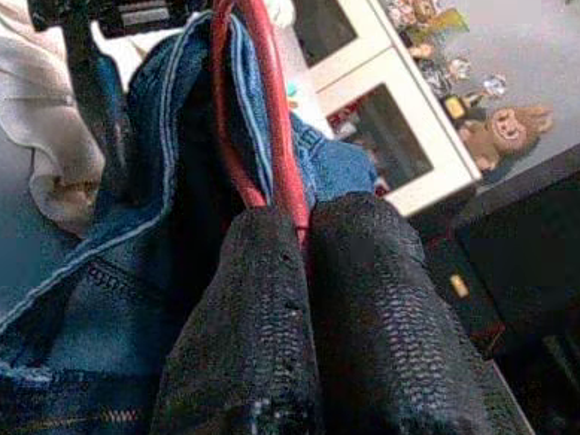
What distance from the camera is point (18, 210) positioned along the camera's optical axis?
0.289 m

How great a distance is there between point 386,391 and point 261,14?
0.233 feet

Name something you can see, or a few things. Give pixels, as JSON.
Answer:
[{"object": "red hanger", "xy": [276, 105]}]

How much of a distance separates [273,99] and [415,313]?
5.0cm

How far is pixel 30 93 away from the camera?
0.325 metres

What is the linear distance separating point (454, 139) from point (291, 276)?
1.363m

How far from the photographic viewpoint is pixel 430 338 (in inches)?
2.50

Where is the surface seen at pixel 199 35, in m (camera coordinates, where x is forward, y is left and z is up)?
(0.166, 0.026, 0.052)

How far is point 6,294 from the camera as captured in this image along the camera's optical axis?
10.30 inches

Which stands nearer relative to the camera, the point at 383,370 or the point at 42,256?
the point at 383,370

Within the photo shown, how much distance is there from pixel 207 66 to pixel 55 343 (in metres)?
0.102

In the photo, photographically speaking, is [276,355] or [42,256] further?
[42,256]

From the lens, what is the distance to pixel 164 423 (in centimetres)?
6.3

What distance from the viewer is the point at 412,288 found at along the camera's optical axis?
69 millimetres

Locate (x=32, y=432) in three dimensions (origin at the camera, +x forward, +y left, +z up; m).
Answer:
(0.194, 0.082, -0.068)

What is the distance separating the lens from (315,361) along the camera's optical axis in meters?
0.064

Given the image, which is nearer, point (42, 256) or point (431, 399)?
point (431, 399)

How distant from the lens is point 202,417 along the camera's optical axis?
0.059 m
